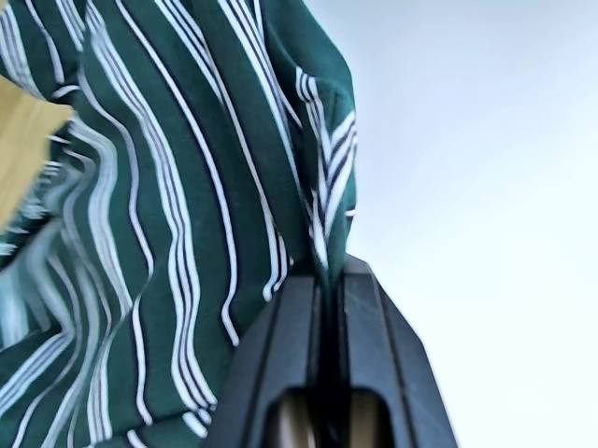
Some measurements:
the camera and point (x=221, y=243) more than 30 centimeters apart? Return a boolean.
false
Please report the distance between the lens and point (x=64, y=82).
19.0 centimeters
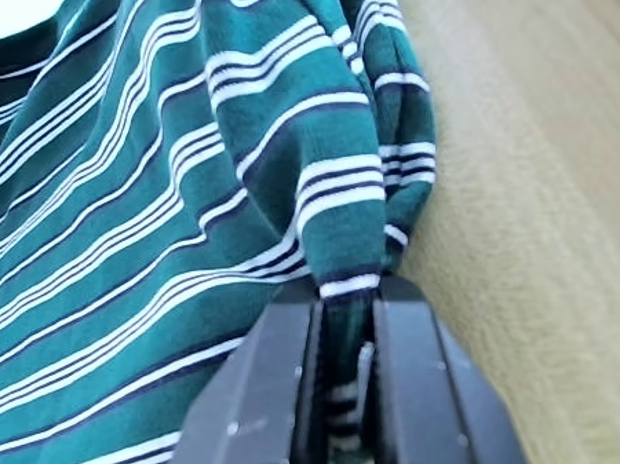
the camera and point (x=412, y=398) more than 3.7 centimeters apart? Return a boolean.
true
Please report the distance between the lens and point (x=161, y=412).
10.6 centimeters
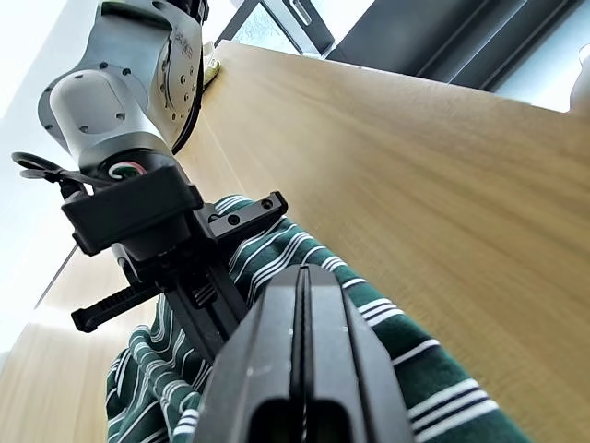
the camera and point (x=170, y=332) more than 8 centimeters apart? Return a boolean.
true
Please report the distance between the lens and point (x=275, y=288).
6.9 centimeters
